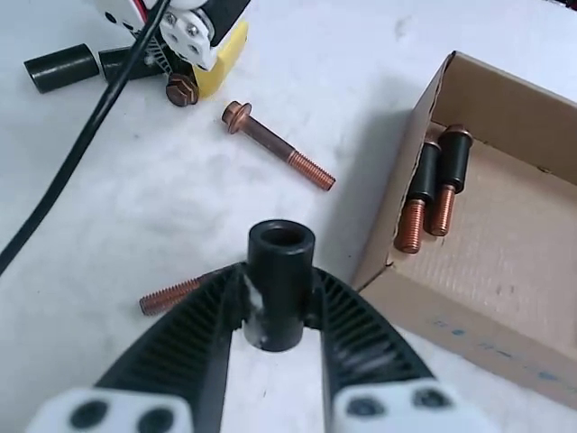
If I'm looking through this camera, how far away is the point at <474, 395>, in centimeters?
19.8 cm.
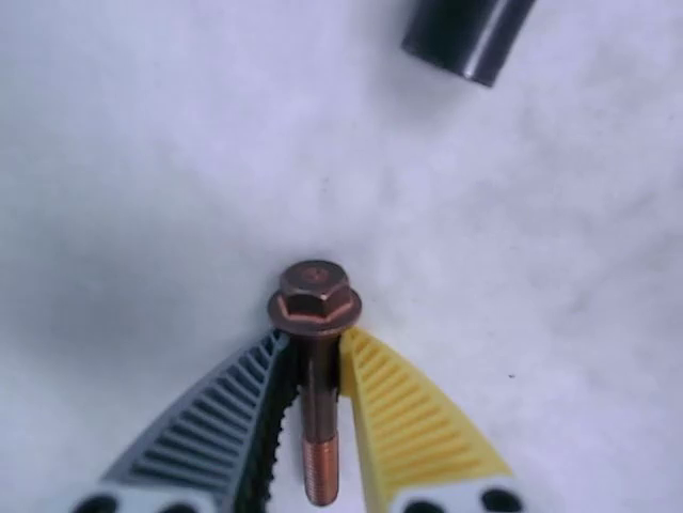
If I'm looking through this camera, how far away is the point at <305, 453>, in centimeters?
12.4 cm.
